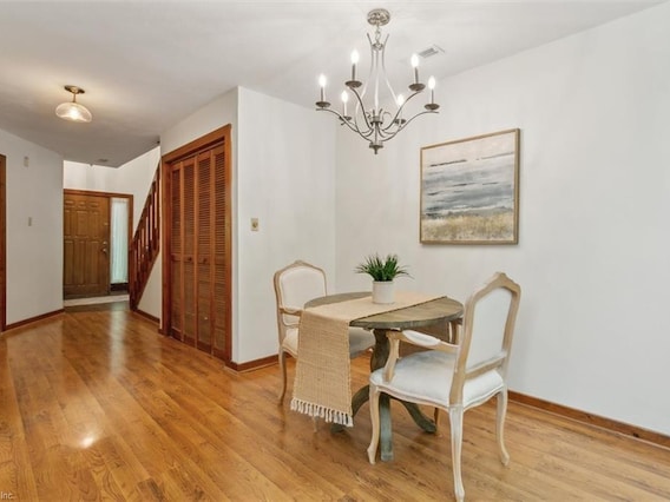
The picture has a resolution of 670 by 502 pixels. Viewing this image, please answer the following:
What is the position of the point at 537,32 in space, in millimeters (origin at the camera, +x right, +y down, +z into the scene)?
(1300, -1403, 2329)

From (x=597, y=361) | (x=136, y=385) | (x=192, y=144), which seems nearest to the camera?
(x=597, y=361)

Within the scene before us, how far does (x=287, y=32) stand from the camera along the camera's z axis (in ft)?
7.86

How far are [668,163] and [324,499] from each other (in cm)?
250

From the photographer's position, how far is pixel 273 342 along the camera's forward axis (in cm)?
355

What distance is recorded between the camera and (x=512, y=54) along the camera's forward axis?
2.60m

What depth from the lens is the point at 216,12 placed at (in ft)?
7.20

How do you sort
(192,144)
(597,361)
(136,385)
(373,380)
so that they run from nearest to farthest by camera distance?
(373,380) → (597,361) → (136,385) → (192,144)

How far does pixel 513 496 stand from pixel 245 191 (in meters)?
2.83

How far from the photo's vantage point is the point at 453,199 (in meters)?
2.91

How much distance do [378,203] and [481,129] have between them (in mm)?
1155

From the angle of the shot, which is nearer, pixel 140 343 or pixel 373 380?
pixel 373 380

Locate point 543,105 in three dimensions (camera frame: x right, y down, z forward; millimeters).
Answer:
(1416, -989, 2465)

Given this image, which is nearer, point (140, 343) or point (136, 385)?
point (136, 385)

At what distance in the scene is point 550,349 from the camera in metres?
2.44

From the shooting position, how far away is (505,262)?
8.67 feet

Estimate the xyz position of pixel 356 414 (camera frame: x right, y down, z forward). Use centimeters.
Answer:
(14, 106, 240)

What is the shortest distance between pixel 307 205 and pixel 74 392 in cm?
242

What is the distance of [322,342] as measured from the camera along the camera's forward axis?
1.97m

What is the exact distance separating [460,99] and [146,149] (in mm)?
4494

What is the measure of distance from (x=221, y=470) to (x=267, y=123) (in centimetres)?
279

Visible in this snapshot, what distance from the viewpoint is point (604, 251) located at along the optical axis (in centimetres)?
221
